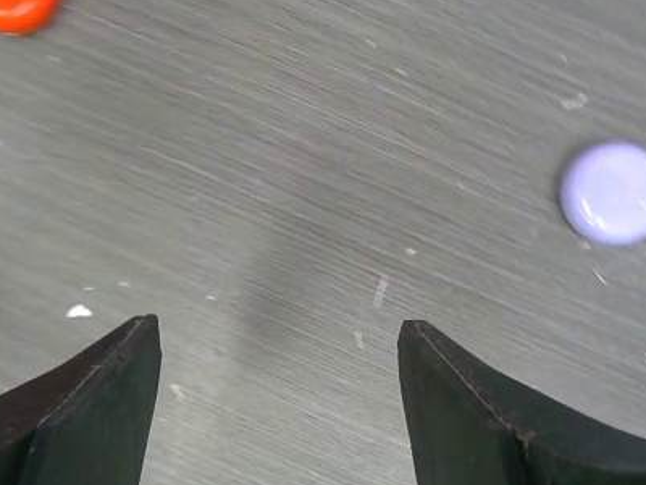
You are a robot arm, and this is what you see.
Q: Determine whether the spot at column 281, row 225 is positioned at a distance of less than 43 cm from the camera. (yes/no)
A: yes
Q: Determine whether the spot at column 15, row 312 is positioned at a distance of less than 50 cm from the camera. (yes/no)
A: yes
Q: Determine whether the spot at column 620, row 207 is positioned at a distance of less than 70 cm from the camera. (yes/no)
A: yes
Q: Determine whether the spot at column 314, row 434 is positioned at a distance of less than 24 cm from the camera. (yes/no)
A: no
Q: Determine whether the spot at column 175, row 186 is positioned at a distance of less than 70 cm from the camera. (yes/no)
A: yes
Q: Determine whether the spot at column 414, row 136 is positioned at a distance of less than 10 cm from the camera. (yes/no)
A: no
